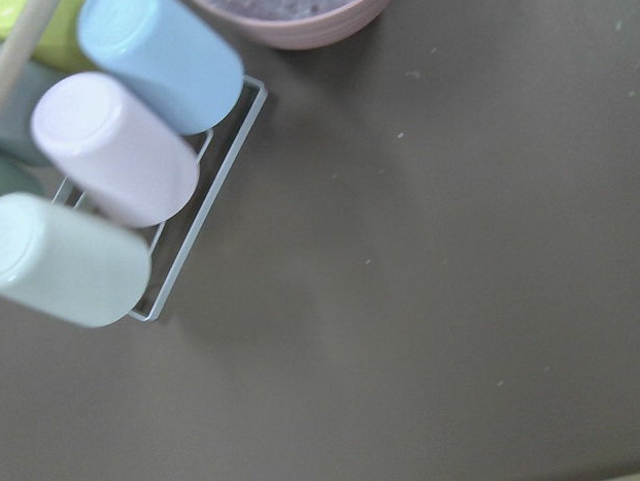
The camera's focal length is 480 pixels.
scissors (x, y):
Scissors not found.
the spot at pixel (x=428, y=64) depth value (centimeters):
40
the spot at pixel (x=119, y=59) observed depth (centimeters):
24
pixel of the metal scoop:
Not in frame.
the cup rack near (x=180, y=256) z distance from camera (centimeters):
41
